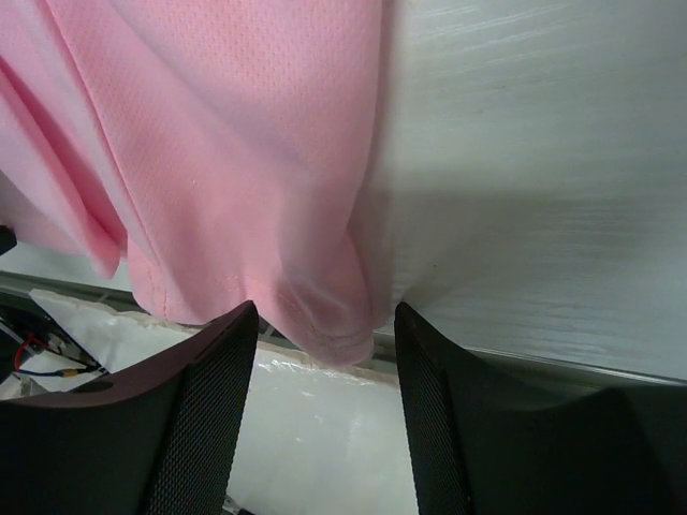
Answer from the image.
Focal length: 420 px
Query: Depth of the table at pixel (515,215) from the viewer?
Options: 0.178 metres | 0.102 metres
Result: 0.102 metres
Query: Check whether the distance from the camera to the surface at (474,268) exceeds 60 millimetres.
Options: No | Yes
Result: Yes
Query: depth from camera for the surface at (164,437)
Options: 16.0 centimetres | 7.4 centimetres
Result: 7.4 centimetres
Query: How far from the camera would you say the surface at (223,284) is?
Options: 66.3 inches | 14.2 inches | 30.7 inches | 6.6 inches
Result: 6.6 inches
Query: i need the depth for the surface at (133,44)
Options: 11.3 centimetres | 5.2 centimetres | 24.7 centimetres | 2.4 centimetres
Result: 11.3 centimetres
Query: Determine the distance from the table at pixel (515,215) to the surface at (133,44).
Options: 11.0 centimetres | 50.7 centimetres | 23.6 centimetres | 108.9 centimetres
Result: 11.0 centimetres
